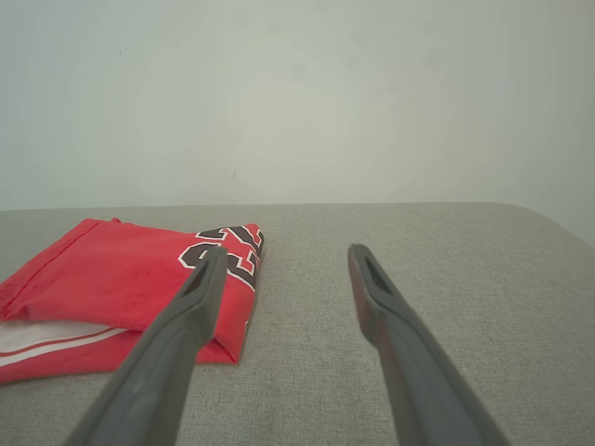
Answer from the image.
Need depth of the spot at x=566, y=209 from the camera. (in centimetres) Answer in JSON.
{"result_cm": 60.9}
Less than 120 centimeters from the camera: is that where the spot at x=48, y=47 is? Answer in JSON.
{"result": true}
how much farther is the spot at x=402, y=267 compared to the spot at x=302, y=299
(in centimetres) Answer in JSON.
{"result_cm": 4.0}
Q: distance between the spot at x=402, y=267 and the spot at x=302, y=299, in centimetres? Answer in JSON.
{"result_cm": 11.0}
